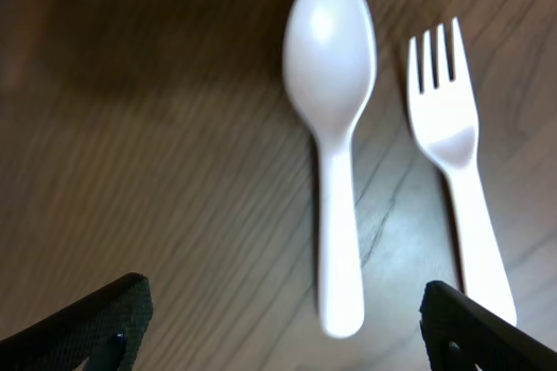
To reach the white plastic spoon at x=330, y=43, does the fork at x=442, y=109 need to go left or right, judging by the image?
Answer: left
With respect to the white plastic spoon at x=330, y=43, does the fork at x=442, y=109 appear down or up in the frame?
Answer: down
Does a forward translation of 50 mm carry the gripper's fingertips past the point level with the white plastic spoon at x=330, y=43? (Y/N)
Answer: N
